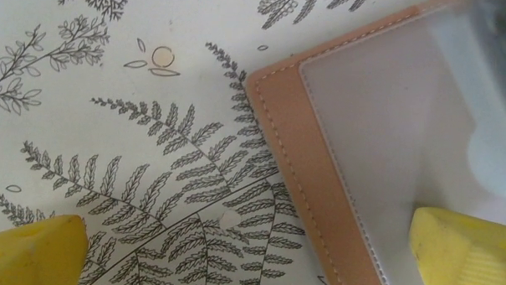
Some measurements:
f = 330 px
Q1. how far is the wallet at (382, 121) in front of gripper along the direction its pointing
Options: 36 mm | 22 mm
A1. 22 mm

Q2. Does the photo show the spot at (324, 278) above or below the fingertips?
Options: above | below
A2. below

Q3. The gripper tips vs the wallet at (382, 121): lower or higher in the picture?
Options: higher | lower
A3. lower

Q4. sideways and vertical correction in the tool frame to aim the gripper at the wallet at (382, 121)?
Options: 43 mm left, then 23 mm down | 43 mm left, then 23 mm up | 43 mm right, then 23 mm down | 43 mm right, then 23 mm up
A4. 43 mm right, then 23 mm up

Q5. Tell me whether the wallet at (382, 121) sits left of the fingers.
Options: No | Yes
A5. No

